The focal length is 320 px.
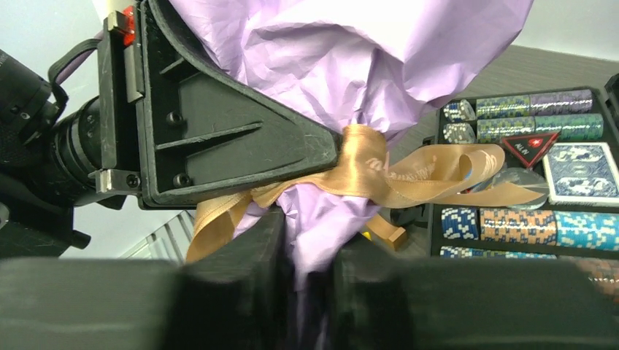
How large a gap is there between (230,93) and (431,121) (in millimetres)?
510

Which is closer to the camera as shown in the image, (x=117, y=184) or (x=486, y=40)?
(x=486, y=40)

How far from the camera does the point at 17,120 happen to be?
0.532ft

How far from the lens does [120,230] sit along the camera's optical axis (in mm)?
577

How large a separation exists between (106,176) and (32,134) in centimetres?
8.8

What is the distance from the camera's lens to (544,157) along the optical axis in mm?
380

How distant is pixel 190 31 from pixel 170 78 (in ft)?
0.077

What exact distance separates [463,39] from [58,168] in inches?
8.34

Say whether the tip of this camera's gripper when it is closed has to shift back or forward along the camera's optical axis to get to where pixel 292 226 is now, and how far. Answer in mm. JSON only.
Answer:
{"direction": "back", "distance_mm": 39}

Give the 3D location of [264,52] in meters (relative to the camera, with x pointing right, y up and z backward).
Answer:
(-0.019, 0.050, -0.127)

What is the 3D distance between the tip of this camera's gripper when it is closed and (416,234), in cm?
32.6

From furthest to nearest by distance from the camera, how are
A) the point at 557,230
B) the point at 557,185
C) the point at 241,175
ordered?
the point at 557,185 > the point at 557,230 > the point at 241,175

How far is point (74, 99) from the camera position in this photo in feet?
1.456

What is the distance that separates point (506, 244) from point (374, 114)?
30.2cm

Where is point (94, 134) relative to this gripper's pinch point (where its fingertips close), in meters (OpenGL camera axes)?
(-0.109, 0.038, -0.012)

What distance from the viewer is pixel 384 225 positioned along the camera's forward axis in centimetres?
43.9

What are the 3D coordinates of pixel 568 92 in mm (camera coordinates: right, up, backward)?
(353, 115, -428)

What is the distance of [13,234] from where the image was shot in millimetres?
174

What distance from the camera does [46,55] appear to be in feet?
1.337

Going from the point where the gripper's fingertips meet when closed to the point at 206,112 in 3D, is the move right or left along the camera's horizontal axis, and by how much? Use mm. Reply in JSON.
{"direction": "left", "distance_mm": 43}

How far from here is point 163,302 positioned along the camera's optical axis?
0.117ft

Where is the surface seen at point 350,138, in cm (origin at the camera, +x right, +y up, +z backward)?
(1.4, 1.3, -11.0)

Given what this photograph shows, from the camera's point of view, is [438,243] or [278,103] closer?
[278,103]

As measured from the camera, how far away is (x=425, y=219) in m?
0.389

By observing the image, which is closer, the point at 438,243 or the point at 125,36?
the point at 125,36

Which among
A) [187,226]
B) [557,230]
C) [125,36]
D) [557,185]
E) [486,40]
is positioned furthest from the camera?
[187,226]

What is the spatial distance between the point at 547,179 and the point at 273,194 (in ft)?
1.214
